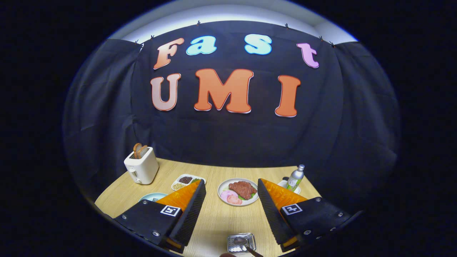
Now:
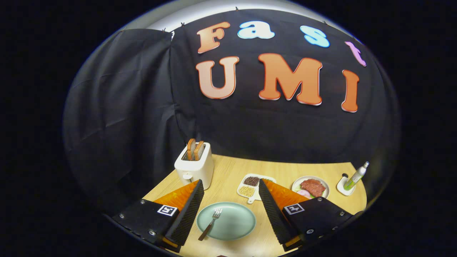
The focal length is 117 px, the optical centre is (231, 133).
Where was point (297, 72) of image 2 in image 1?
[227, 84]
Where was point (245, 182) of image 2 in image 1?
[179, 180]
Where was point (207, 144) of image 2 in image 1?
[151, 148]
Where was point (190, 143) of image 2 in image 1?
[136, 146]
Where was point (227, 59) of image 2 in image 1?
[172, 76]
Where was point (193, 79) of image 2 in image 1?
[148, 91]
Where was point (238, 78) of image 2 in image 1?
[179, 93]
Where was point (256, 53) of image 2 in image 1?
[194, 69]
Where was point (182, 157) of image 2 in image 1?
[130, 157]
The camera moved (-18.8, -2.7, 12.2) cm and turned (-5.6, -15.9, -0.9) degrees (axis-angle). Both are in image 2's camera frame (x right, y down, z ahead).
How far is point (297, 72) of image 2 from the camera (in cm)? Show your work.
Match in image 1: (227, 84)
Lens distortion: too large to triangulate
Depth ≈ 46.1 cm
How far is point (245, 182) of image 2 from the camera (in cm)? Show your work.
Match in image 1: (179, 180)
Lens distortion: too large to triangulate
Depth ≈ 50.3 cm
